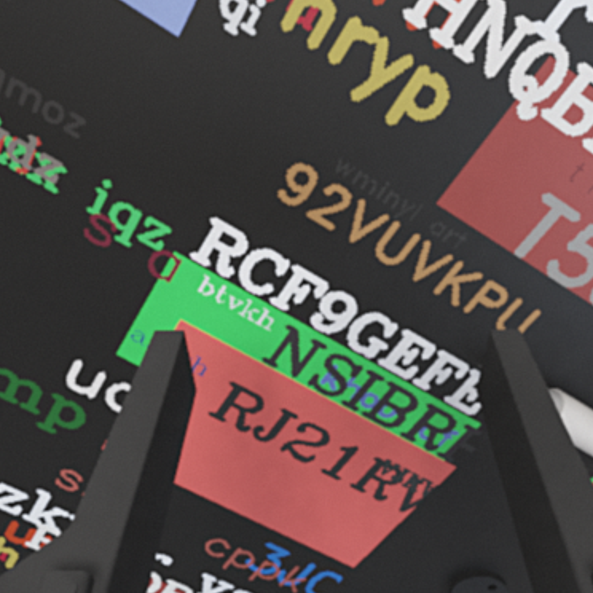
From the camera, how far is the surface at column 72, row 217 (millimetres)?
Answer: 178
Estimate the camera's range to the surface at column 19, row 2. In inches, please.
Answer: 5.8
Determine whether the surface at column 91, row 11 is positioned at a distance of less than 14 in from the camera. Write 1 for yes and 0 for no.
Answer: 1
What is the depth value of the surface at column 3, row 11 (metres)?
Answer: 0.149
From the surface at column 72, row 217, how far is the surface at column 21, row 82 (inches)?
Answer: 1.7
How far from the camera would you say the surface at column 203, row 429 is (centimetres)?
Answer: 21.7
